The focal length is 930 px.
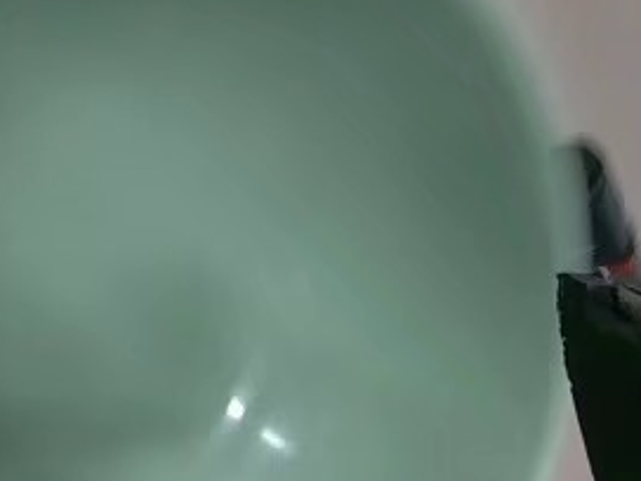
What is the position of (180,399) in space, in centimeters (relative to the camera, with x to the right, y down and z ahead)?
(-2.6, 3.0, 17.4)

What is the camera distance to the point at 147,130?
0.15 meters

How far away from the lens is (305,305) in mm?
177

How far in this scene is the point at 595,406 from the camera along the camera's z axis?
10.0cm

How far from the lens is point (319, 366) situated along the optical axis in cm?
18.3

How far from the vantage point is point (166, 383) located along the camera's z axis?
6.72 inches

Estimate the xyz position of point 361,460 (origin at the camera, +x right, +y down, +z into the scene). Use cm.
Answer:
(0.7, 4.3, 18.7)

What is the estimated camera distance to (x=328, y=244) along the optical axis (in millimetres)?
175

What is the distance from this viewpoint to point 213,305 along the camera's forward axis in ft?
0.56

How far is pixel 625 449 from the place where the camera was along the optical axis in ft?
0.30

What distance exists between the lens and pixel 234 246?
0.17 metres
